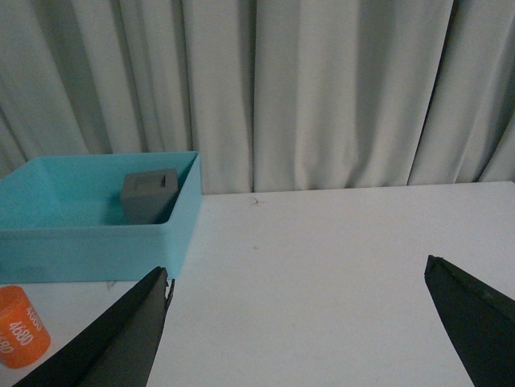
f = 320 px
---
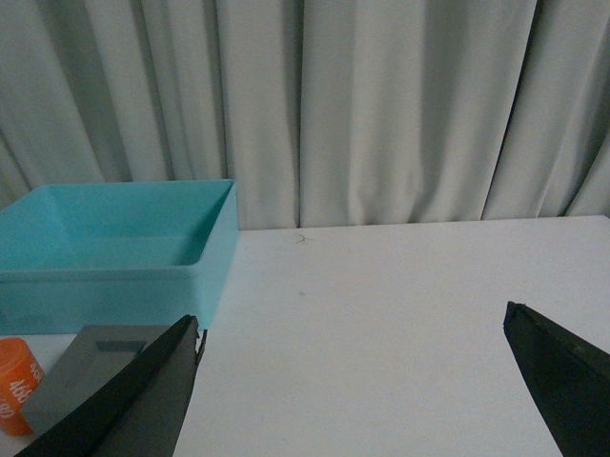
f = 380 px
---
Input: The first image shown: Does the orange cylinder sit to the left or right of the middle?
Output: left
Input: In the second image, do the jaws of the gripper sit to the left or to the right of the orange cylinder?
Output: right
